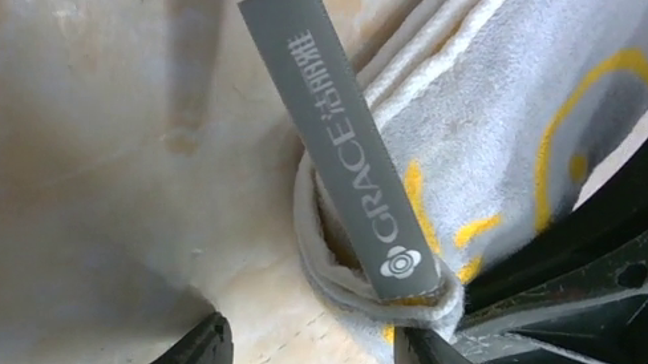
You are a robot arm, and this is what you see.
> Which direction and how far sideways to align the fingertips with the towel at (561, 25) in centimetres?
right 7.2 centimetres
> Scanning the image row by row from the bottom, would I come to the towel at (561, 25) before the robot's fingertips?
no
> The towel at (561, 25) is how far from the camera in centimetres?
16.5 centimetres
